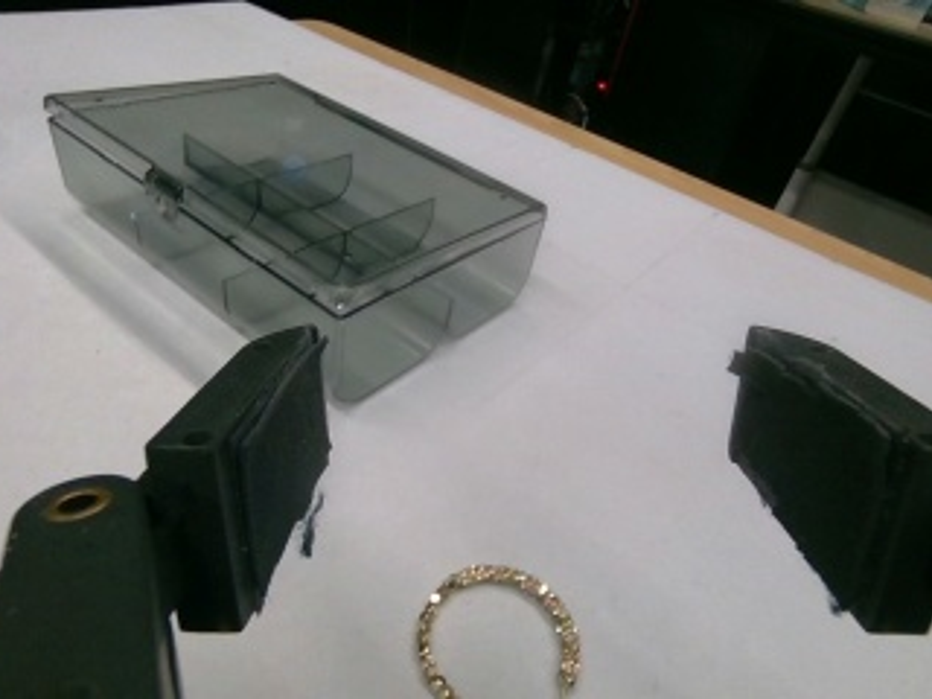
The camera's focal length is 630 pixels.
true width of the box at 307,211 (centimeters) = 20
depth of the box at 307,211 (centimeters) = 33
